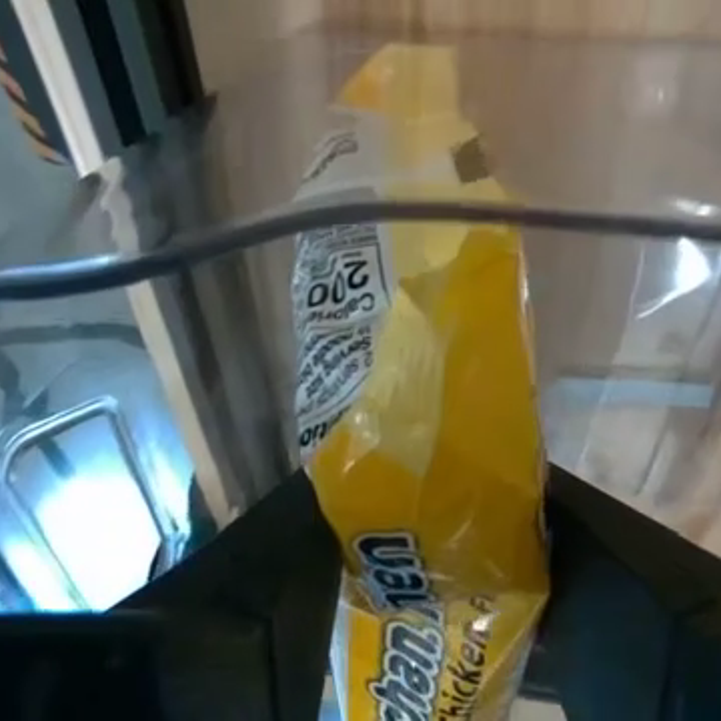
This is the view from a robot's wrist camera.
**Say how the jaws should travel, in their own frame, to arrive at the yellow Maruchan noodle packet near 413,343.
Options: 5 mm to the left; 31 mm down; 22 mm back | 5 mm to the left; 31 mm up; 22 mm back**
5 mm to the left; 31 mm up; 22 mm back

